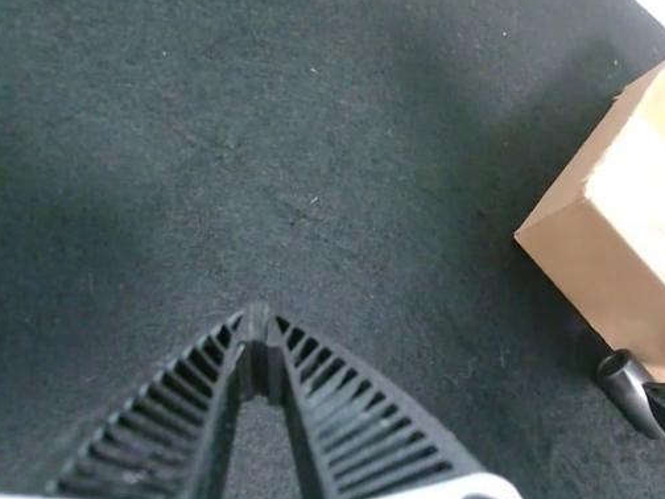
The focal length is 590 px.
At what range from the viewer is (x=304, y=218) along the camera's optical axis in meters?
0.264

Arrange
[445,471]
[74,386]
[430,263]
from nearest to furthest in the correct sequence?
[445,471] < [74,386] < [430,263]

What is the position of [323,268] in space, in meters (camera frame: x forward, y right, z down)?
(0.258, -0.004, 0.008)

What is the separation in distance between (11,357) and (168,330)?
0.051 m

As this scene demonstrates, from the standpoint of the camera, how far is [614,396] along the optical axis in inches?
11.79

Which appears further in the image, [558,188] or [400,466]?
[558,188]

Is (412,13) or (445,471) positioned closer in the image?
(445,471)

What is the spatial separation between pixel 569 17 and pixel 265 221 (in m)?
0.292

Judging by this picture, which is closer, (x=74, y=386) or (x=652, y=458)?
(x=74, y=386)

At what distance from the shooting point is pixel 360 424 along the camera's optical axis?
97 millimetres

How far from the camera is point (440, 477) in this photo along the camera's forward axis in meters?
0.086

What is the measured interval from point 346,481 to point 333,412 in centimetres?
1.5

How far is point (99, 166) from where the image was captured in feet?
0.775

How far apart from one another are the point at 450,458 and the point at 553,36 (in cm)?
37.9

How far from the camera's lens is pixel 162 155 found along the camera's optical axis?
0.249 metres

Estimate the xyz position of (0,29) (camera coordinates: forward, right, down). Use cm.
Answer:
(24.4, -13.6, -9.0)

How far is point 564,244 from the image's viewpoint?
0.298 meters

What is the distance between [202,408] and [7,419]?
124 mm

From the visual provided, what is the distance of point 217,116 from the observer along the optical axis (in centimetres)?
26.8

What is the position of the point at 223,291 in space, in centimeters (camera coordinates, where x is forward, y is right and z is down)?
(23.7, -4.3, 1.7)

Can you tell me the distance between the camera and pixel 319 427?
0.319 feet

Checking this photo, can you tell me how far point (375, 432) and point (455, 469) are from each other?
14mm

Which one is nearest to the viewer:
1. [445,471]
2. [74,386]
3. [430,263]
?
[445,471]
